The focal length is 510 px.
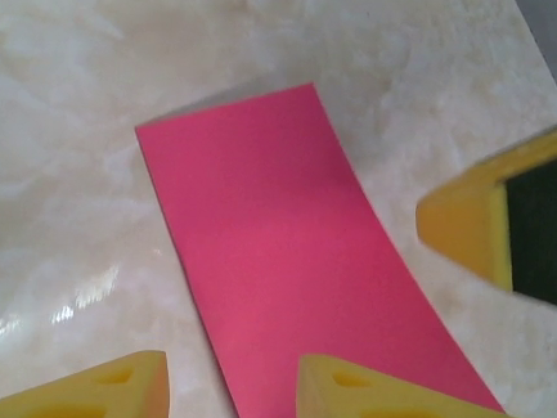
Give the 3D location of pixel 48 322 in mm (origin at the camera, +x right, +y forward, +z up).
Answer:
(-80, 169, -39)

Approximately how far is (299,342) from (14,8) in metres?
0.188

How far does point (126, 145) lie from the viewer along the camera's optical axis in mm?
205

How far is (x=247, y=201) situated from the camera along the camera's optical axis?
24.0 centimetres

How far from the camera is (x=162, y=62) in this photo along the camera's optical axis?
22.8 cm

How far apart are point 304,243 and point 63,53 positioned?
0.466ft

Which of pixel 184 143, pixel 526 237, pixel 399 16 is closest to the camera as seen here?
pixel 526 237

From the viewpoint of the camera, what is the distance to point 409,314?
0.966 ft

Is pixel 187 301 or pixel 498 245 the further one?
pixel 187 301

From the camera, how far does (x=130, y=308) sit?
0.190 meters

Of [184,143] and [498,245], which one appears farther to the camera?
[184,143]

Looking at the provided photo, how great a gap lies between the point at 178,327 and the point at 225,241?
0.045 meters

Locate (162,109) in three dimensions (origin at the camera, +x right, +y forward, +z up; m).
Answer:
(-0.052, 0.221, 0.044)

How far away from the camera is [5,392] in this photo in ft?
0.512

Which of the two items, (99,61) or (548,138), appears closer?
(548,138)

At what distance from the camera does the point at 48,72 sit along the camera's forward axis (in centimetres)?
19.0

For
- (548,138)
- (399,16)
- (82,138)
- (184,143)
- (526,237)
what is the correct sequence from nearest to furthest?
(526,237), (548,138), (82,138), (184,143), (399,16)

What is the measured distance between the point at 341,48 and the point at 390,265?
0.138 meters

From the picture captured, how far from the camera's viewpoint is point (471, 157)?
0.390 m

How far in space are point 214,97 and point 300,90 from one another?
0.199ft

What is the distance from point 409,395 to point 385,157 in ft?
0.837

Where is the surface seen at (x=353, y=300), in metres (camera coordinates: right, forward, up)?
(0.038, 0.268, -0.047)

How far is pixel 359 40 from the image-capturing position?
0.336 m
